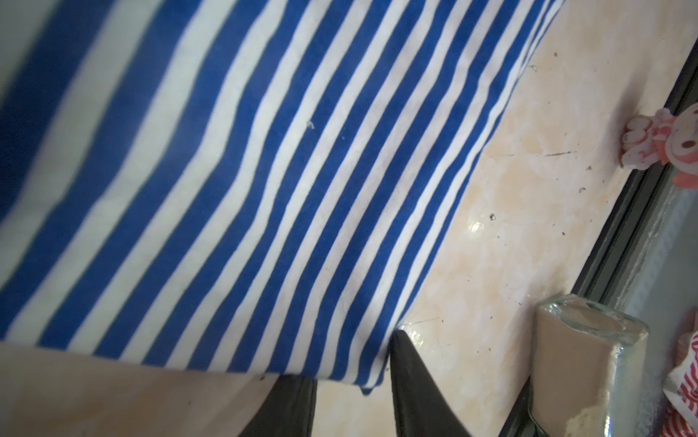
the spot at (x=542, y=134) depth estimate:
13.8 centimeters.
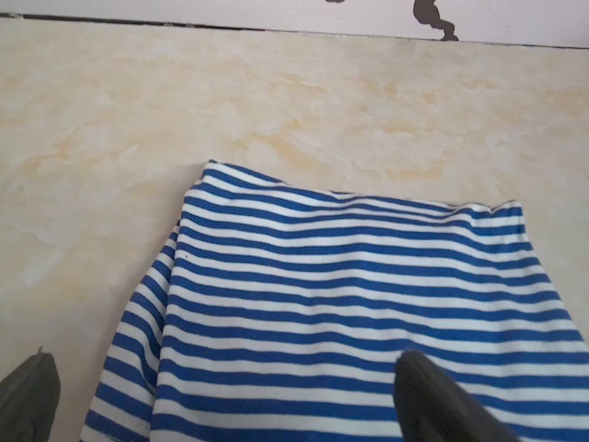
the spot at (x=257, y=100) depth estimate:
31.7 centimeters.
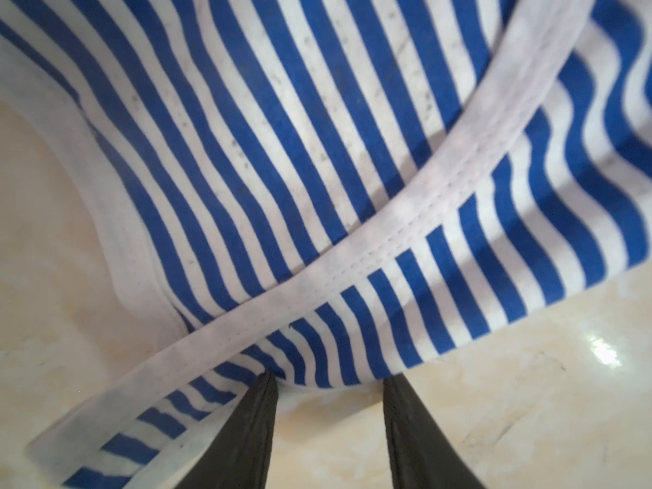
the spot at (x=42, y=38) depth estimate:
6.3 centimeters.
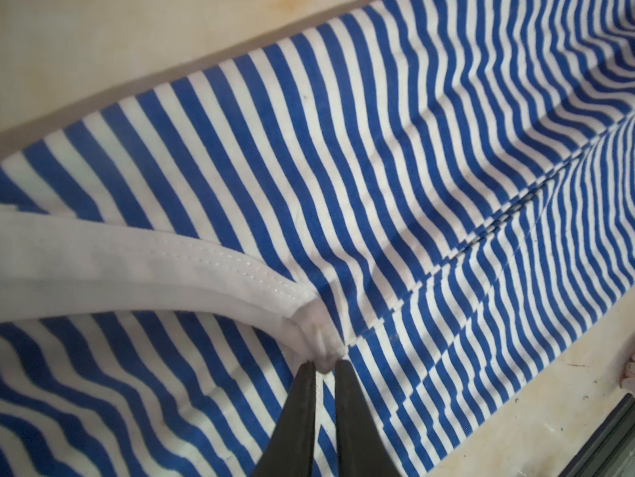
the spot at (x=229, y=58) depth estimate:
8.0 centimeters.
